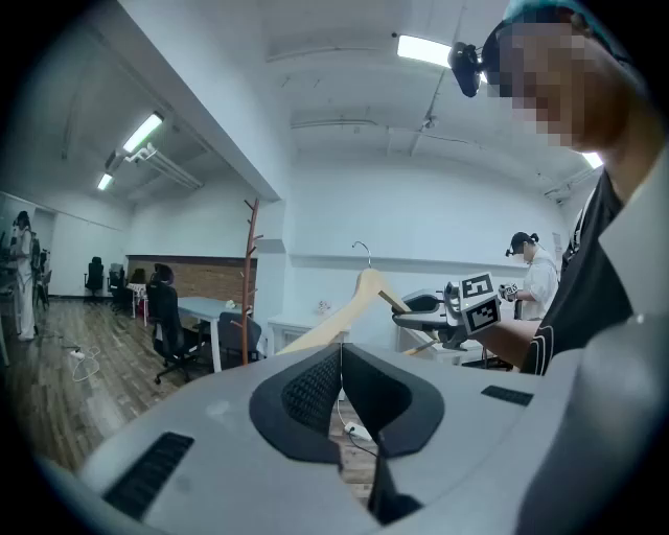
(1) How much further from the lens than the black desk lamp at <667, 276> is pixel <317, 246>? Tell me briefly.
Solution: I don't see a black desk lamp.
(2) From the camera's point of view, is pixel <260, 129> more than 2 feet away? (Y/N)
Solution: Y.
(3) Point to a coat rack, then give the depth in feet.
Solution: <247, 276>, 3.2 feet
